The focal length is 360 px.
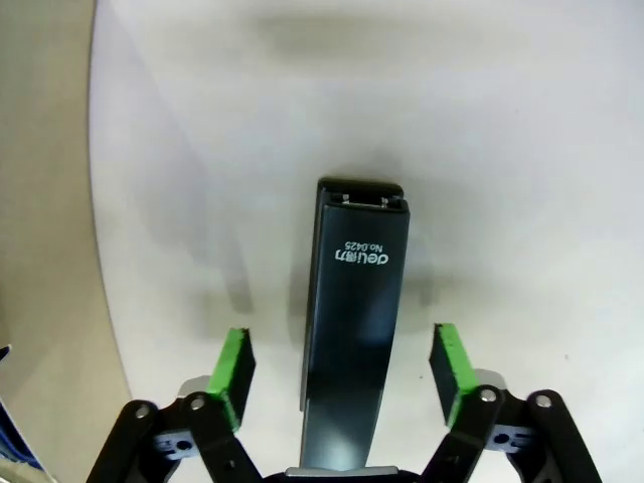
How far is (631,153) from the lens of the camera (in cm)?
12.5

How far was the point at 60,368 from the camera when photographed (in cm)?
12.4

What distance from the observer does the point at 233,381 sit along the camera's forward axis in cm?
11.0

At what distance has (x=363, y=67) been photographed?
121mm

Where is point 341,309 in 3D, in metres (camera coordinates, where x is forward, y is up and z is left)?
(0.115, -0.019, -0.006)

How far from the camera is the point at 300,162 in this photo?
5.30 inches

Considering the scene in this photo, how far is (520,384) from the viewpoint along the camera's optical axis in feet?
0.58

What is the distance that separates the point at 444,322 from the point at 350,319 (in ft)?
0.21

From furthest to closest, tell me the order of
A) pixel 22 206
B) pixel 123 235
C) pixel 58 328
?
pixel 123 235
pixel 58 328
pixel 22 206

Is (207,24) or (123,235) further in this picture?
(123,235)

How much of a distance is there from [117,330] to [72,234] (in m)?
0.06

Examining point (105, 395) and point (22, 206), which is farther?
point (105, 395)

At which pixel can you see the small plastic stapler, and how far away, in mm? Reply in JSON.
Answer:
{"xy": [355, 301], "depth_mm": 115}

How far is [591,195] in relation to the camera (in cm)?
13.4

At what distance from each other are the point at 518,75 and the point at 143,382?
0.24 m

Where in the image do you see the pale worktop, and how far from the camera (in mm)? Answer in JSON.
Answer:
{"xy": [523, 152], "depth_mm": 129}

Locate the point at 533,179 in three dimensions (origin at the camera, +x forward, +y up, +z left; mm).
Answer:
(133, 29, -88)

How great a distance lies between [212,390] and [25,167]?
0.10 m

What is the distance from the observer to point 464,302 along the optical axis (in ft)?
0.51
